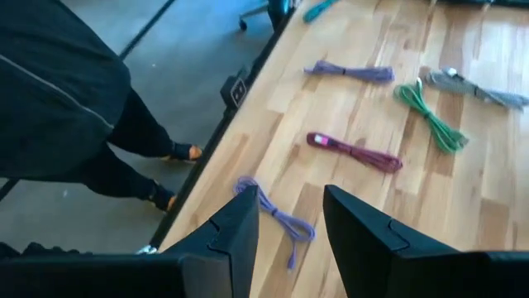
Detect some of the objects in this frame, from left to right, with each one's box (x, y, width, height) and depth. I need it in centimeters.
1. purple cable bundle: [234, 176, 82, 93], 43.0 cm
2. purple cable bundle: [304, 60, 90, 24], 54.2 cm
3. maroon cable bundle: [307, 132, 96, 41], 45.2 cm
4. green cable bundle: [394, 78, 75, 76], 45.6 cm
5. gray cable bundle: [425, 68, 104, 43], 51.9 cm

